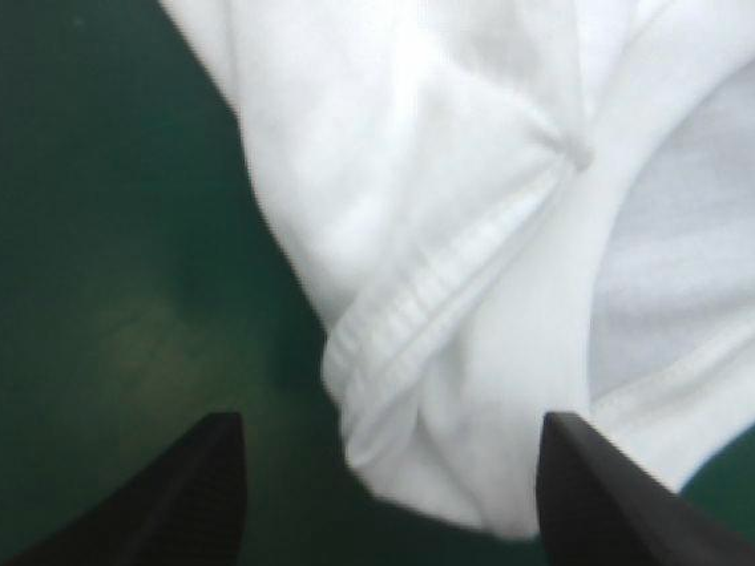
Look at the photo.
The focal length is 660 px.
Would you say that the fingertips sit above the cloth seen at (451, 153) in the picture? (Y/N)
N

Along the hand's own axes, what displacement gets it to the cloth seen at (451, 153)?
right by 0.010 m, up by 0.052 m, forward by 0.019 m

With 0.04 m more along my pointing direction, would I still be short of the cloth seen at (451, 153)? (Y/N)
N

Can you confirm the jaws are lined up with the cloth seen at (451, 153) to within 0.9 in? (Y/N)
N

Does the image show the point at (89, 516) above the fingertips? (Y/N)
N

